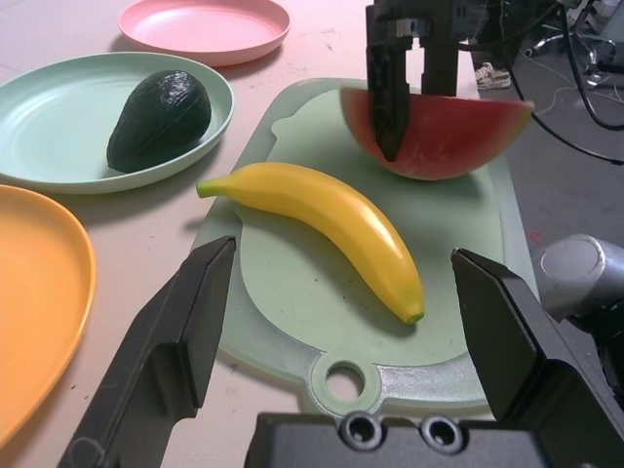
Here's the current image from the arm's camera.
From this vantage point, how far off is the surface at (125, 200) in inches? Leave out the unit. 11.1
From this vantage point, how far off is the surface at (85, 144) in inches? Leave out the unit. 12.4
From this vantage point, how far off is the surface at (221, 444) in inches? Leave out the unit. 7.1
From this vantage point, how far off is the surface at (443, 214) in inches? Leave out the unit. 11.3
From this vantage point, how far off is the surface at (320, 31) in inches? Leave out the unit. 20.7
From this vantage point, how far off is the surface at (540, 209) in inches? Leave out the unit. 59.9
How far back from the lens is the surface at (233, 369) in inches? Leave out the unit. 8.0
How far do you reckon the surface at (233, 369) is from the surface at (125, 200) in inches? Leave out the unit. 6.2
